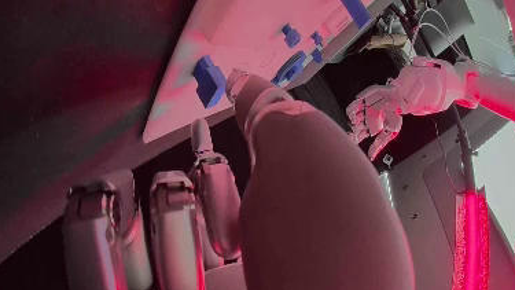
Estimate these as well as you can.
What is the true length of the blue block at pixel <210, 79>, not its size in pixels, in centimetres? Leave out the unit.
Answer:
2.6
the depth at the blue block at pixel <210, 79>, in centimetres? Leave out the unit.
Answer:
11.6
